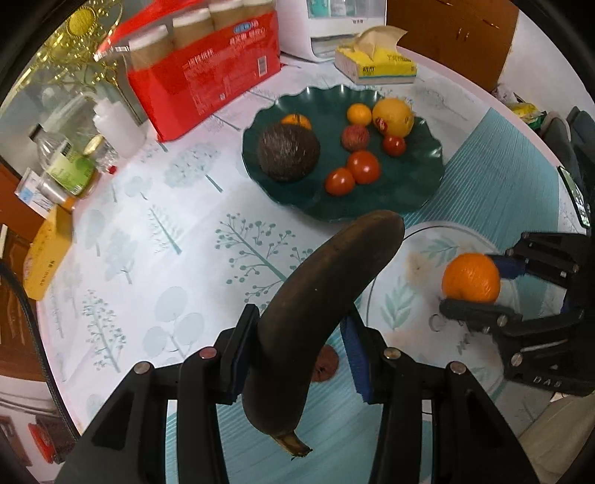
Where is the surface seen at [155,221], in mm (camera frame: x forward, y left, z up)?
(245, 175, 38)

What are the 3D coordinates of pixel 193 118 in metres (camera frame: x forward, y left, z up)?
(0.290, 0.163, 0.212)

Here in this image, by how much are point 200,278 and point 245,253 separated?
0.052m

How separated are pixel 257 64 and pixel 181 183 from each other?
0.842 feet

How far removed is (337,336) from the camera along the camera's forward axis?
182 mm

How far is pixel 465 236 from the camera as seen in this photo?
20.1 cm

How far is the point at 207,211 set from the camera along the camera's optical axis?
9.45 inches

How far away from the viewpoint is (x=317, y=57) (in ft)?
1.142

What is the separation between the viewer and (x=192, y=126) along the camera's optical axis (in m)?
0.300

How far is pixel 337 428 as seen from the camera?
15.0cm

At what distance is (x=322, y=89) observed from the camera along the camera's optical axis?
0.277 meters

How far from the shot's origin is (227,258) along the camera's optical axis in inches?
8.53

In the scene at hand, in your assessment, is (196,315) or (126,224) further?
(126,224)

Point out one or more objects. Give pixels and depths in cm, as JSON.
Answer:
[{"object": "desk", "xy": [193, 268], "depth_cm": 21.7}]

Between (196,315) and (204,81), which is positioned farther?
(204,81)

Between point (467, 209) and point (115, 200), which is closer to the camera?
point (467, 209)

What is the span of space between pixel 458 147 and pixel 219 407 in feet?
1.430

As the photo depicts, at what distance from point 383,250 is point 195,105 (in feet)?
1.121
